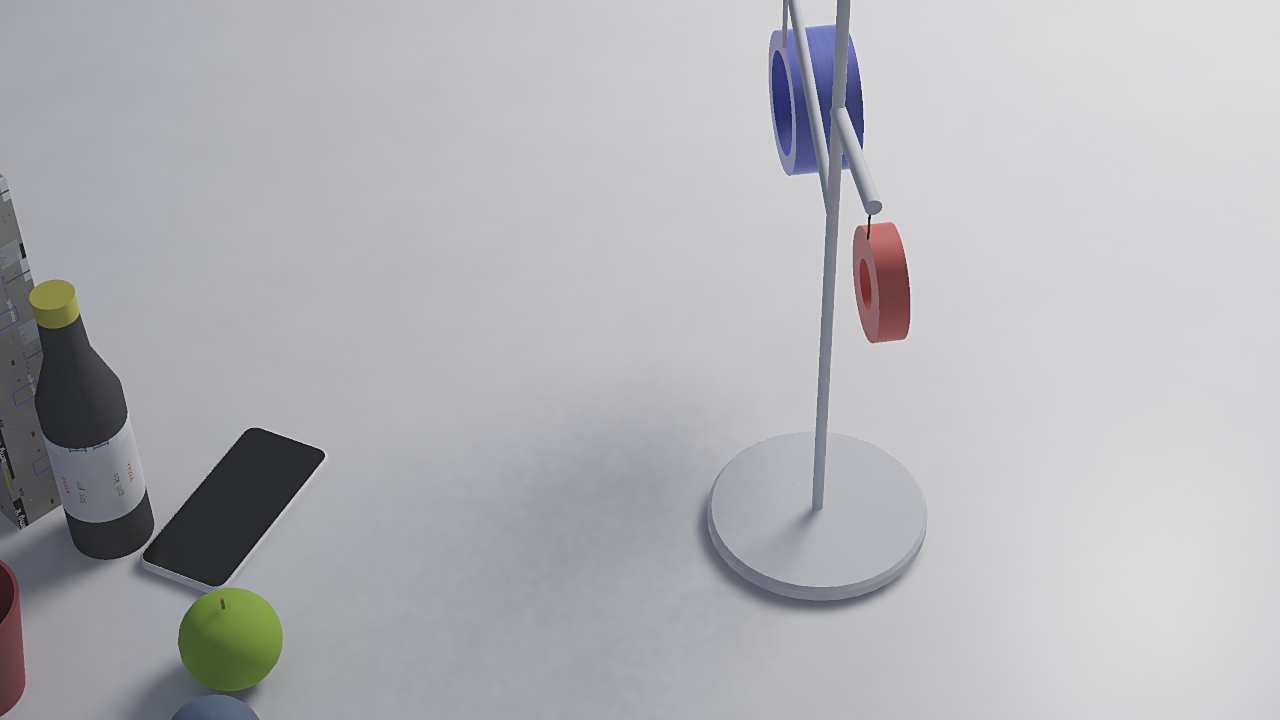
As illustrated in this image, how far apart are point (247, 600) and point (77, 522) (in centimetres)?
17.0

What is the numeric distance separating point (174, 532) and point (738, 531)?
0.409 m

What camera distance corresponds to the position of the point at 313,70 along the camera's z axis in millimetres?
2091

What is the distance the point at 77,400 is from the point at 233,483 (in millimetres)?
176

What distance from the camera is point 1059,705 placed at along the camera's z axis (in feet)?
5.102

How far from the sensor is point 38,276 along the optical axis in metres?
1.892

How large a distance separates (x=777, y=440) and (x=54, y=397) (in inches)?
20.70

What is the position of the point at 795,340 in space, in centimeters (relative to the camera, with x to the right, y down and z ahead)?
(12.3, -1.5, 182.1)

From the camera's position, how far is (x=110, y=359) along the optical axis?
71.60 inches

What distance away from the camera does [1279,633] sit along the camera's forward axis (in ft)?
5.240

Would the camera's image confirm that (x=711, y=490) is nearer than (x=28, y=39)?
Yes

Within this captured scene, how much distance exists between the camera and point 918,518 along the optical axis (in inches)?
65.43

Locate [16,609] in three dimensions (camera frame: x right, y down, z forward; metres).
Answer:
(-0.411, 0.165, 1.519)

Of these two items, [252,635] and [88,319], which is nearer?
[252,635]

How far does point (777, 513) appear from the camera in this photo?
5.472 ft

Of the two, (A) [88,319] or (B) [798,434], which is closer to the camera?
(B) [798,434]

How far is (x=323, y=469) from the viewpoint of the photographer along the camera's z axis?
1724 mm
